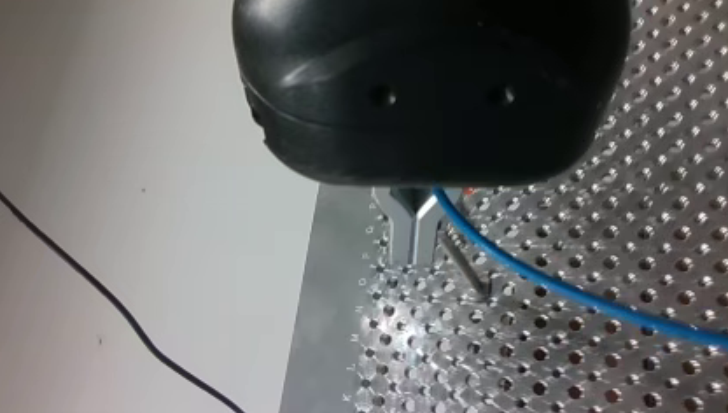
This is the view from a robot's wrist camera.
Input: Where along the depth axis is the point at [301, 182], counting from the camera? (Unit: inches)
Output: 17.6 in.
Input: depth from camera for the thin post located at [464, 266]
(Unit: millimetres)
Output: 311 mm.
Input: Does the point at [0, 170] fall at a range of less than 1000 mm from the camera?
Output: Yep.
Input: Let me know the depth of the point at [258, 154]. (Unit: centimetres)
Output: 47.6 cm.
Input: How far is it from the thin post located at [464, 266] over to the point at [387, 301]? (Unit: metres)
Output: 0.082 m.
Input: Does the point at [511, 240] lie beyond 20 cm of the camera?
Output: Yep.
